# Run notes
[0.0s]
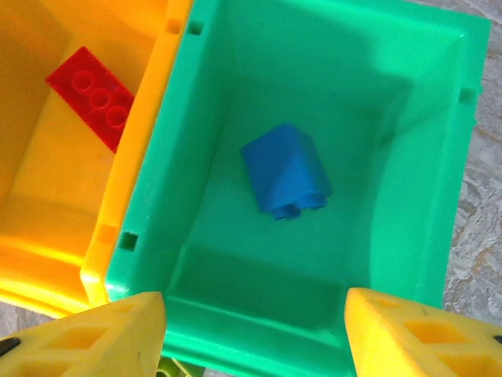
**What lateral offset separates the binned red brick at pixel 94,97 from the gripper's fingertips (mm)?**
95 millimeters left

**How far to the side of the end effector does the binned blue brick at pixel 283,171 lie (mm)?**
17 millimeters right

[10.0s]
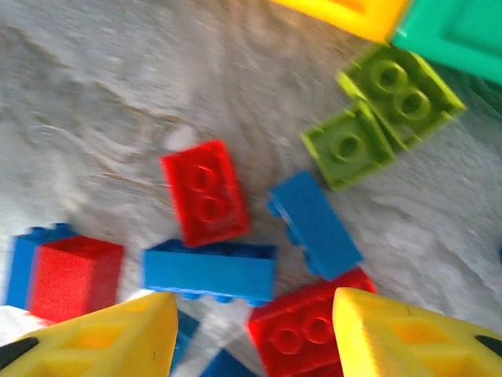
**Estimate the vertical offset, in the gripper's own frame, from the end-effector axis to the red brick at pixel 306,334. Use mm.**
54 millimeters down

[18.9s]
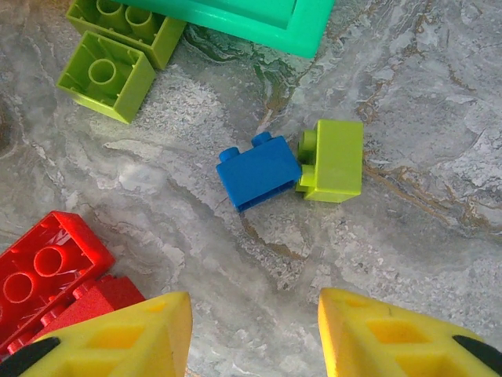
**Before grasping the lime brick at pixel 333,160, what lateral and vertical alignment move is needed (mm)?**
33 millimeters right / 28 millimeters up

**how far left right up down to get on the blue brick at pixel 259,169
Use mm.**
2 millimeters right / 24 millimeters up

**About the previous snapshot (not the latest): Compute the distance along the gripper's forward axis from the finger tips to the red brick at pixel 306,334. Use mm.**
about 33 millimeters

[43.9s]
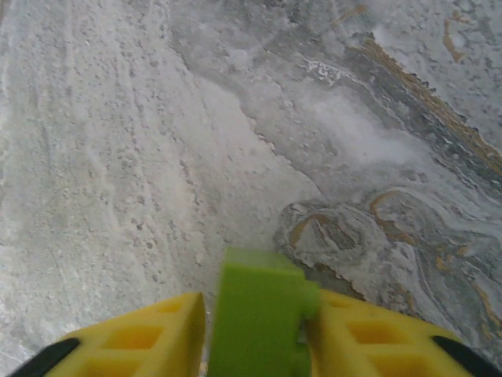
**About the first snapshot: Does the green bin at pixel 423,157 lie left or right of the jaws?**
right

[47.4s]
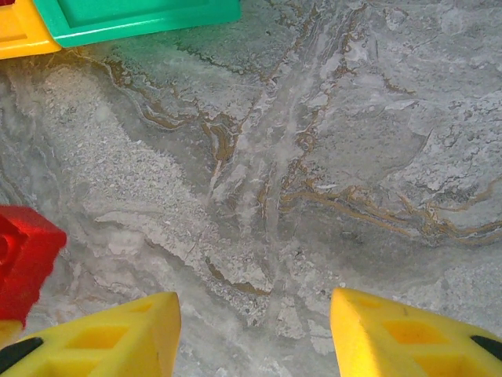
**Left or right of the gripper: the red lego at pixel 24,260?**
left

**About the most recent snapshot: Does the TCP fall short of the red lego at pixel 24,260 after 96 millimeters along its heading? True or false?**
false

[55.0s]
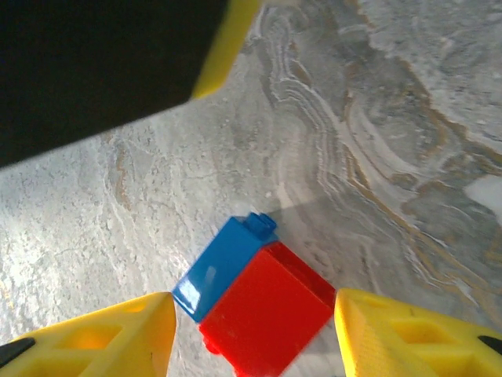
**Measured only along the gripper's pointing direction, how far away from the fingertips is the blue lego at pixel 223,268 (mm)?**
about 16 millimeters

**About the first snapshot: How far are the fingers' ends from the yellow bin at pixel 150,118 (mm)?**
about 81 millimeters

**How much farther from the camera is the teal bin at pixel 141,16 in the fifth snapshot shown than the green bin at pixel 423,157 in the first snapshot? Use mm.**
44 millimeters

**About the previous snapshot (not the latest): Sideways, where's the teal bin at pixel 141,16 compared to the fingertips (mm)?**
64 millimeters left

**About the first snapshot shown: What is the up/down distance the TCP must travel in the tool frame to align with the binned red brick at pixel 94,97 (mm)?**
44 millimeters up

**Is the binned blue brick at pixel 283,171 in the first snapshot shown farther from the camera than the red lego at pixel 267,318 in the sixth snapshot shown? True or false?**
true

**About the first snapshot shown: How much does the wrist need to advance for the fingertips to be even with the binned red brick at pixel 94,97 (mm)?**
about 118 millimeters

